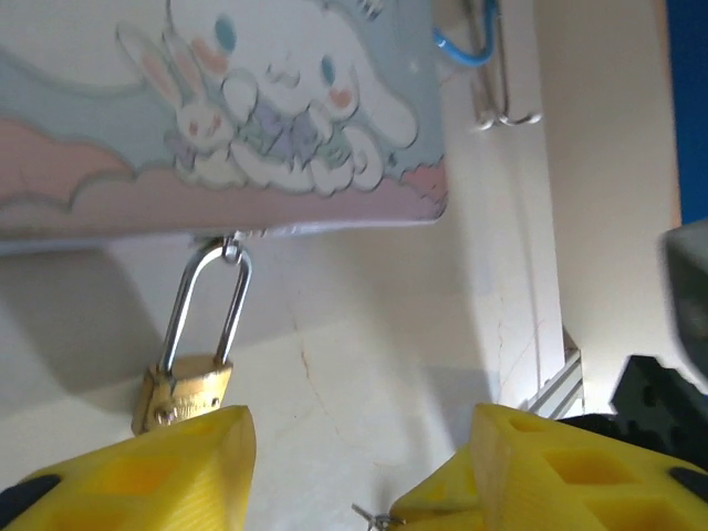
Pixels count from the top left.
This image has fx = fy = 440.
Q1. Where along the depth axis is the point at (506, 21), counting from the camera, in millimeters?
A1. 454 millimeters.

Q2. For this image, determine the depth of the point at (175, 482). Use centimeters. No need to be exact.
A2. 6 centimeters.

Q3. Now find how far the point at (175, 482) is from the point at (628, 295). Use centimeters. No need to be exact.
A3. 64 centimeters.

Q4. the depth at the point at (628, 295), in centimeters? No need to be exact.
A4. 57 centimeters.

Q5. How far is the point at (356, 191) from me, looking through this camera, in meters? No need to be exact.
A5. 0.13 meters.

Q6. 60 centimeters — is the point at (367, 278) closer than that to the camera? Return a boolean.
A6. True

